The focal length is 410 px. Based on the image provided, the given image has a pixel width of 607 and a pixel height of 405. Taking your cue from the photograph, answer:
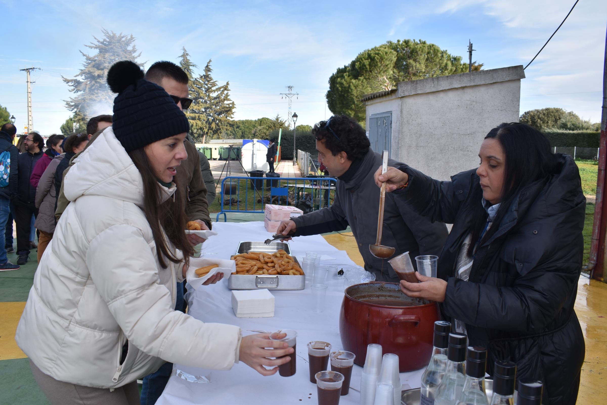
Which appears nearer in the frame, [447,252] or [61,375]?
[61,375]

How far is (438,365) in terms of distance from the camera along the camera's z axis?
1.16 meters

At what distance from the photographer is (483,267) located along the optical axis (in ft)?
5.46

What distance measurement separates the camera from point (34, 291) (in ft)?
4.89

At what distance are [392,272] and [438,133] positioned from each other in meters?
6.86

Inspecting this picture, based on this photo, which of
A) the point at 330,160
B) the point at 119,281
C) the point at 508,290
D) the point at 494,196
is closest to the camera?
the point at 119,281

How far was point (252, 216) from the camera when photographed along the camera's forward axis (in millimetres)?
10320

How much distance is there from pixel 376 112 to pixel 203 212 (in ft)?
27.4

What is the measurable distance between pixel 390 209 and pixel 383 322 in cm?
134

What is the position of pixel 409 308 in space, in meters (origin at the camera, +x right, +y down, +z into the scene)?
(0.37, 0.37, 1.42)

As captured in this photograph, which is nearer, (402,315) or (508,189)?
(402,315)

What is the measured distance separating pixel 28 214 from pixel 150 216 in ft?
20.8

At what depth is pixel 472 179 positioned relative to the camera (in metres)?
2.07

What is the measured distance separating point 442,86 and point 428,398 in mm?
8325

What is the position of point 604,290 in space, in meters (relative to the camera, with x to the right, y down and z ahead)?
(3.98, 1.16, 5.38)

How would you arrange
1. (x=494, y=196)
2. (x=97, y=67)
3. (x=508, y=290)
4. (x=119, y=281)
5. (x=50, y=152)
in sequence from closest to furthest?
1. (x=119, y=281)
2. (x=508, y=290)
3. (x=494, y=196)
4. (x=50, y=152)
5. (x=97, y=67)

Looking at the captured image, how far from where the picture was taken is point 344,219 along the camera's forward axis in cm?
338

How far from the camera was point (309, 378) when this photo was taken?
4.95ft

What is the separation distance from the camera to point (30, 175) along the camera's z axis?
244 inches

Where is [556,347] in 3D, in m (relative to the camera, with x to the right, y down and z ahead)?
(0.97, 0.55, 1.56)

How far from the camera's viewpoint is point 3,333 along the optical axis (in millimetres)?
4012

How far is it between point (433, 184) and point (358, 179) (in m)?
0.66

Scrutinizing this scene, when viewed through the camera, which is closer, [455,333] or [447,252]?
[455,333]
